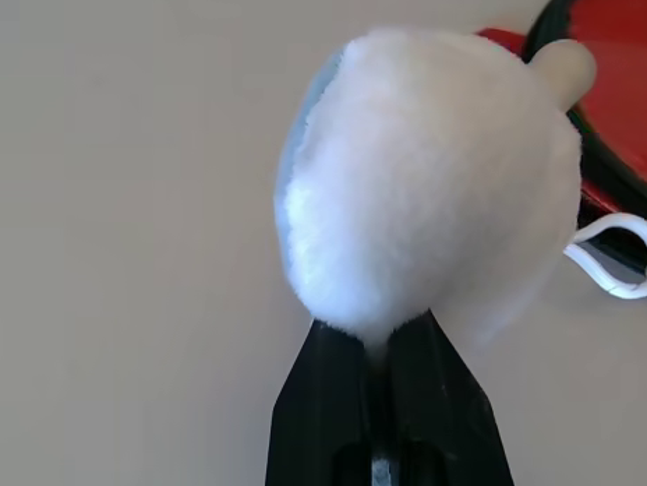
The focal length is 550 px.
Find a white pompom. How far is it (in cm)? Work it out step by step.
Location: (431, 185)
Endpoints: (421, 312), (441, 31)
Span in pixels = √((441 - 421)² + (312 - 31)²) = 282 px
Real span ≈ 5.5 cm
Distance from the camera = focal length · real span / span in pixels = 550 · 5.5 / 282 = 10.7 cm
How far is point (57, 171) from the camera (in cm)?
26.3
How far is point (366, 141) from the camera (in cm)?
10.3
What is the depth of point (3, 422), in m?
0.215
